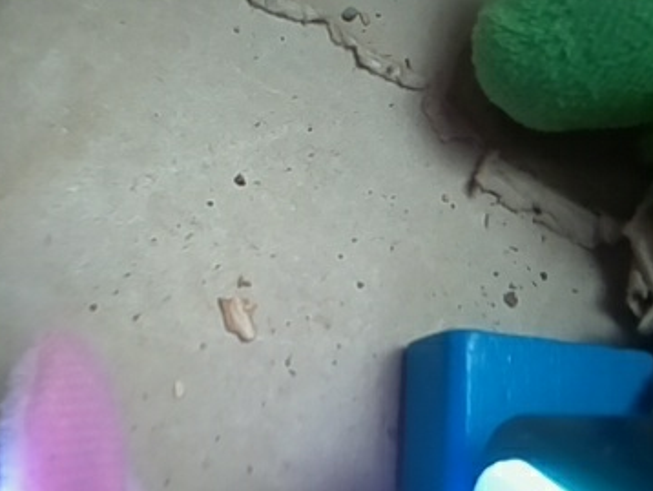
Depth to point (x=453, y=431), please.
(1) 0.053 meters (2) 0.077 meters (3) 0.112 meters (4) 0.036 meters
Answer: (2)
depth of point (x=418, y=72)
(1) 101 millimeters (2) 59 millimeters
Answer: (1)
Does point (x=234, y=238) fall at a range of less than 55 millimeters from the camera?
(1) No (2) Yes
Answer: (1)
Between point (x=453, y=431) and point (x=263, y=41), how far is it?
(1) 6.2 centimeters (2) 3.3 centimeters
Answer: (1)
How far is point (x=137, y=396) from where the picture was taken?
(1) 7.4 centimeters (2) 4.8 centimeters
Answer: (1)
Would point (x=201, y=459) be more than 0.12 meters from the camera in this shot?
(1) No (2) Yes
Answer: (1)
